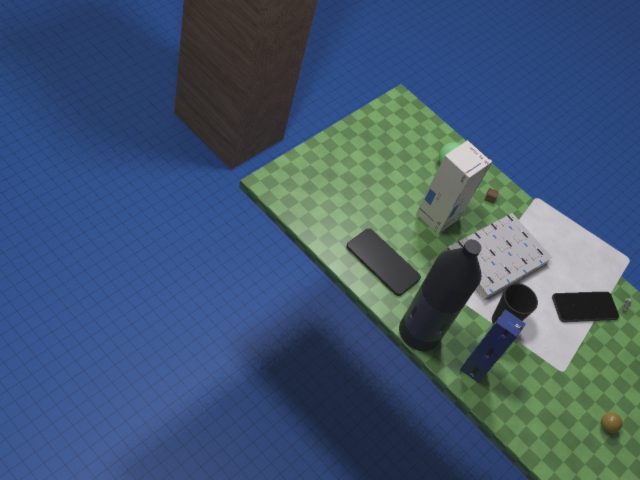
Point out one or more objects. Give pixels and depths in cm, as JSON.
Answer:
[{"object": "box", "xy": [492, 346], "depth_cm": 155.2}]

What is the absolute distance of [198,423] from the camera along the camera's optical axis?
2407mm

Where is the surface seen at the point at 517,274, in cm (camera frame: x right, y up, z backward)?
(42.0, -7.3, -179.2)

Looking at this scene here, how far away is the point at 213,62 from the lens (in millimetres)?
2672

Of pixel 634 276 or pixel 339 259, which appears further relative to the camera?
pixel 634 276

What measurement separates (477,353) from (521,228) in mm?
394

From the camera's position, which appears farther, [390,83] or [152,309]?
[390,83]

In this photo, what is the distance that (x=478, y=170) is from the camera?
5.555 ft

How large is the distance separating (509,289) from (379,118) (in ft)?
1.808

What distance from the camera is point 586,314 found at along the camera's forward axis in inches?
70.41

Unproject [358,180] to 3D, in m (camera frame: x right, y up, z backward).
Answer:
(0.086, 0.133, -1.882)

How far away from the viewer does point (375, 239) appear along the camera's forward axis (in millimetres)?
1789

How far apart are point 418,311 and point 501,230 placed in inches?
14.82

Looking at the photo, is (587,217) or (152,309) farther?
(587,217)

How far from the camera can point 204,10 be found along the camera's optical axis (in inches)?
100.84

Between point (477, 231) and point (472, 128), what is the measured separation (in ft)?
5.052

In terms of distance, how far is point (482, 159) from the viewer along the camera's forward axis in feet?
5.618

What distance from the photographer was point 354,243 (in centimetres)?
177.2
